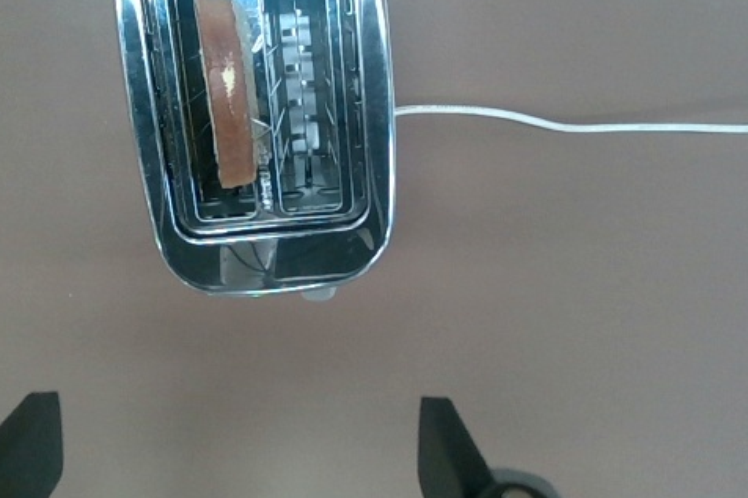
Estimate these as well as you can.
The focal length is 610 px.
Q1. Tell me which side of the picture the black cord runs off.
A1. The cord is white, not black; it runs off the right side.

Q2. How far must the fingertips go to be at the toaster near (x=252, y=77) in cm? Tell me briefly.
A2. Something like 20.2 centimetres.

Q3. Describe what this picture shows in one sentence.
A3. A shiny metal toaster with what looks like a slice of bread in its left slot sits on a plain brownish surface, seen from above with dark gripper fingers at the bottom edge.

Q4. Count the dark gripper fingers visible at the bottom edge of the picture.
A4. There are two dark gripper fingers visible.

